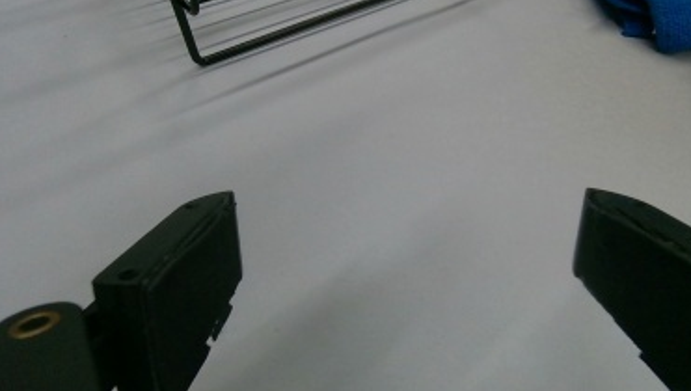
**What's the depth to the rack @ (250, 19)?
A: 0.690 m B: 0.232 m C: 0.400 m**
B

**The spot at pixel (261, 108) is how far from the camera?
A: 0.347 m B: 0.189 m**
B

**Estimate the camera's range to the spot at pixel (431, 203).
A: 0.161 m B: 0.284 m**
A

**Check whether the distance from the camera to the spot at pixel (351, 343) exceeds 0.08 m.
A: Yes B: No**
A

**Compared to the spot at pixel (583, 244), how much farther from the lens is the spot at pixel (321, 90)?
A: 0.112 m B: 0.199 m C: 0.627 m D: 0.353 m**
A

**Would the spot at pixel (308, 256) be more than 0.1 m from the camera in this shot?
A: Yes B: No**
A

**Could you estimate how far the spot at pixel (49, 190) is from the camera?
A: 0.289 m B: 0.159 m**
B

